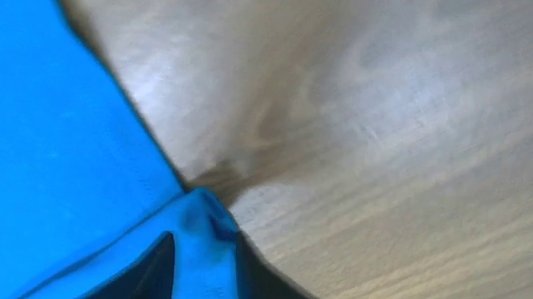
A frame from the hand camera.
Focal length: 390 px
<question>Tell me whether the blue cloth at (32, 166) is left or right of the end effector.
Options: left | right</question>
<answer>left</answer>
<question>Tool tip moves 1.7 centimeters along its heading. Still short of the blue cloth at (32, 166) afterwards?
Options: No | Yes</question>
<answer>Yes</answer>
